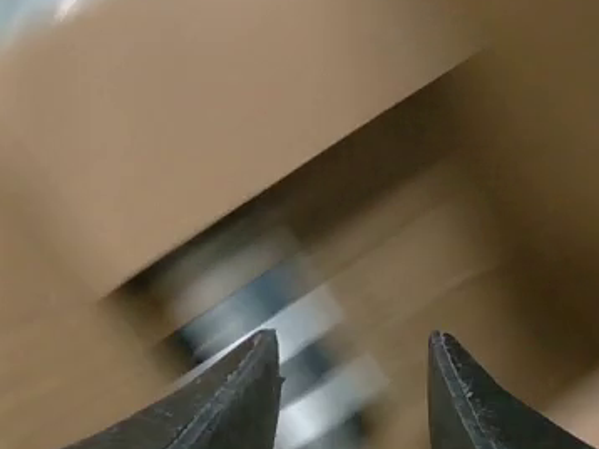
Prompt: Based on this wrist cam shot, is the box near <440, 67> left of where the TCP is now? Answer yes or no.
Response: no

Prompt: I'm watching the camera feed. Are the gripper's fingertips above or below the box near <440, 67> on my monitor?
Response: below

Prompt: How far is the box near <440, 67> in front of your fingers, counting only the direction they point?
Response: about 5.3 inches

